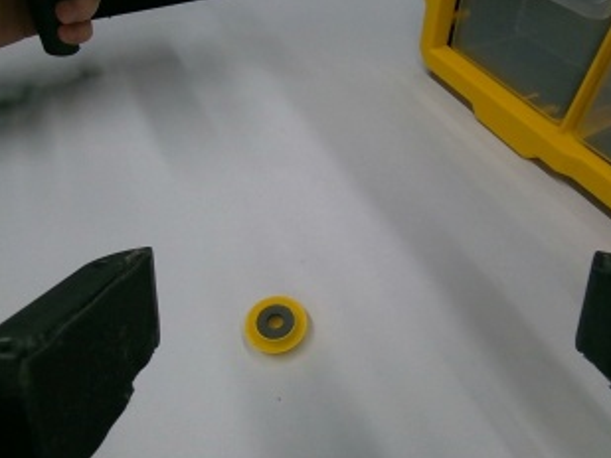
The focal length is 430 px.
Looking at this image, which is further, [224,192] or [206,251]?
[224,192]

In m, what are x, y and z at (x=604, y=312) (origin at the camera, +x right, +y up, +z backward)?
(0.058, -0.016, -0.081)

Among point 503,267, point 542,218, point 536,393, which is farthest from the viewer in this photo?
point 542,218

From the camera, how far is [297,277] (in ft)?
0.750

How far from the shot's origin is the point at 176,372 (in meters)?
0.200

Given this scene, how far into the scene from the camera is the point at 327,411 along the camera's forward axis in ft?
0.604

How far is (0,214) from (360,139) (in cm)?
23.3

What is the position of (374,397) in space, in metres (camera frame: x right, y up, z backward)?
(0.031, -0.074, -0.187)

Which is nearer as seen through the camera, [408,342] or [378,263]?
[408,342]

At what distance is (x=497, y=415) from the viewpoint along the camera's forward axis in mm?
178

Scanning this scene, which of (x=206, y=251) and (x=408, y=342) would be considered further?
(x=206, y=251)

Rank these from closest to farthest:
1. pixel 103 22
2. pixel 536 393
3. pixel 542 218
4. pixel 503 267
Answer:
pixel 536 393, pixel 503 267, pixel 542 218, pixel 103 22

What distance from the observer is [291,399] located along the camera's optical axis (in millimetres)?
188

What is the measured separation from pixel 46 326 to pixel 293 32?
0.393 m

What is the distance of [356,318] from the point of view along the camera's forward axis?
0.694 feet

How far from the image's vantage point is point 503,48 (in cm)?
28.0

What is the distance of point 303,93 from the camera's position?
0.337 meters

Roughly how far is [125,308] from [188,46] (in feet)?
1.206

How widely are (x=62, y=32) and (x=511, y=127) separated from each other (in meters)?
0.316

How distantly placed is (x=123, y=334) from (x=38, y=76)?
0.379 m

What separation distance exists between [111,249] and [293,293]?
0.108 metres

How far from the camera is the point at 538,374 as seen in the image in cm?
18.8

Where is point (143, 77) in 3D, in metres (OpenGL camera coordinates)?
(-0.133, 0.125, -0.360)
